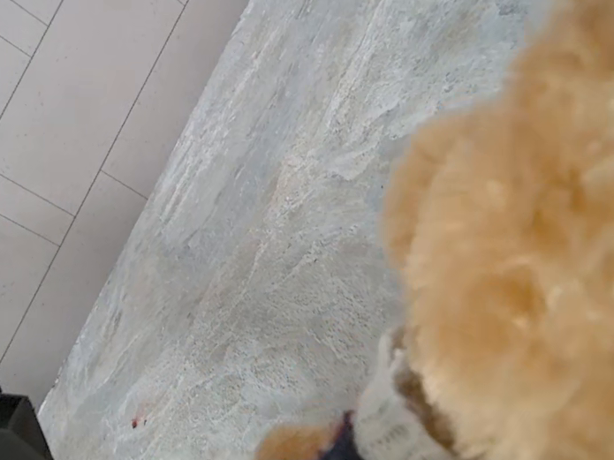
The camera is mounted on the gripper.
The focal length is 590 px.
please estimate depth for the spot at pixel 392,121
In cm, please. Answer: The spot at pixel 392,121 lies at roughly 40.1 cm from the camera.
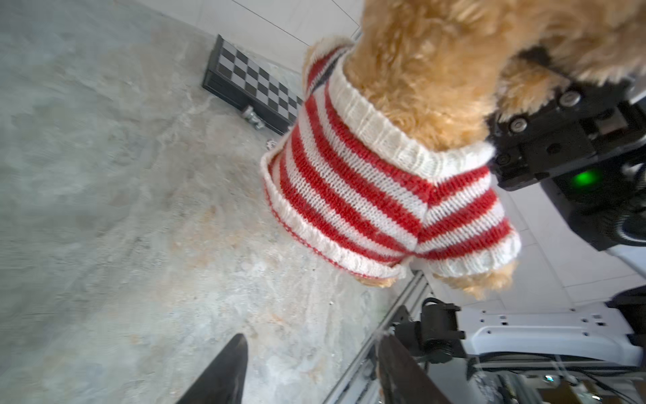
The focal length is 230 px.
please estimate depth for the spot at pixel 192,228
In cm, please. Answer: The spot at pixel 192,228 lies at roughly 32.0 cm from the camera.
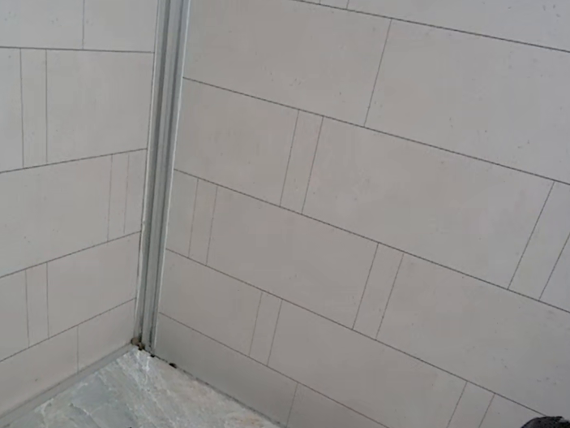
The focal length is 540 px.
please estimate depth for the spot at pixel 455,54
In cm, please. Answer: The spot at pixel 455,54 lies at roughly 73.0 cm from the camera.
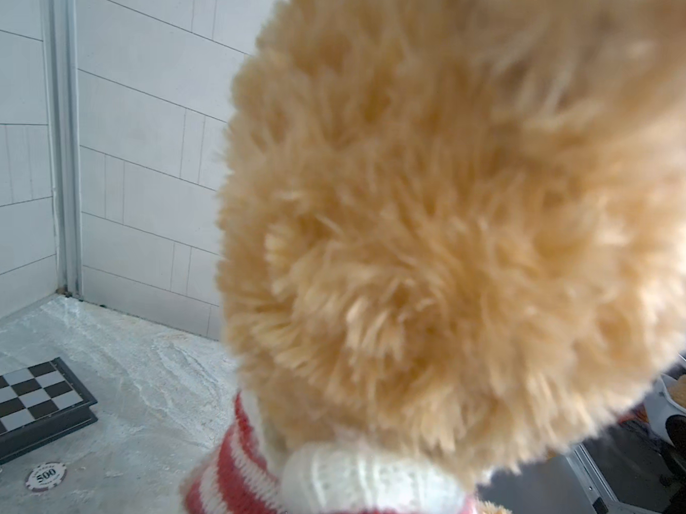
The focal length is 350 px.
please estimate depth for the spot at pixel 147,141
In cm, please. Answer: The spot at pixel 147,141 lies at roughly 77.3 cm from the camera.
